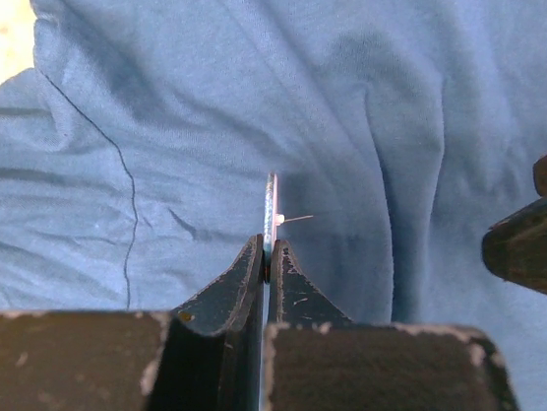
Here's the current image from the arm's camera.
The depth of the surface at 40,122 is 17 cm.
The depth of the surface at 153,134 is 17 cm.
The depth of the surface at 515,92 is 17 cm.
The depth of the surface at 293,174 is 17 cm.
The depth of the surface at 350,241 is 18 cm.
